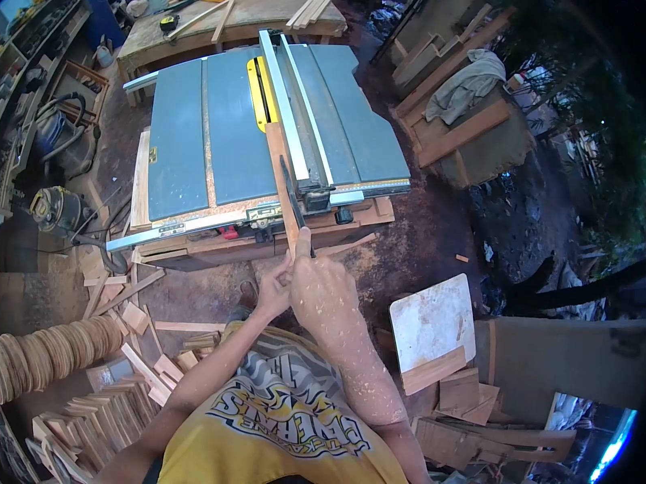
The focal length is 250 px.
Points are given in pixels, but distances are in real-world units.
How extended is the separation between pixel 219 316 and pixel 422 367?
3.599ft

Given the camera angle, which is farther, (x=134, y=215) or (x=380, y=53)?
(x=380, y=53)

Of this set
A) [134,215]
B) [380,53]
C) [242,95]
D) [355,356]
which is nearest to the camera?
[355,356]

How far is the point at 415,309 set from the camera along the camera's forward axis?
1.064 meters

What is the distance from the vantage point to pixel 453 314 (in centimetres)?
110.4

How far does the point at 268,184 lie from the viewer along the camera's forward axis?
540mm

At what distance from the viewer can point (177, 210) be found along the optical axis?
497 millimetres

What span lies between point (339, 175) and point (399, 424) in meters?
0.529

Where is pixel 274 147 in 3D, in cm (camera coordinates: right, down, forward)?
(-10.7, -22.3, 54.6)

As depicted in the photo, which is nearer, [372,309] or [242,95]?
[242,95]

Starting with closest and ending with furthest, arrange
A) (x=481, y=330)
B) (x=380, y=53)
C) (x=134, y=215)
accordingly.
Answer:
(x=134, y=215) → (x=481, y=330) → (x=380, y=53)

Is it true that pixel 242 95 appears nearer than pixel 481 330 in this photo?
Yes

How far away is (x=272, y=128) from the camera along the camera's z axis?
56.2cm

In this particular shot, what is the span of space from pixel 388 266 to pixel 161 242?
48.72 inches

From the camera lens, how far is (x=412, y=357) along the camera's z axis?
3.381ft

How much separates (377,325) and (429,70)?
1748 millimetres

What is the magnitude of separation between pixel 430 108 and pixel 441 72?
0.305 m

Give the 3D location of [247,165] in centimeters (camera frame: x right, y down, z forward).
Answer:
(-17.1, -18.0, 54.3)

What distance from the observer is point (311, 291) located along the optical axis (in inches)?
10.28

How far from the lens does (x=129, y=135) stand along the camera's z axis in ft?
4.114

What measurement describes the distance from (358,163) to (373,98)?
1.344m

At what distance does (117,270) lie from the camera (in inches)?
42.03

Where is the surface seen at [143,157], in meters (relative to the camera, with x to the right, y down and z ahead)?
(-0.646, -0.328, 0.701)
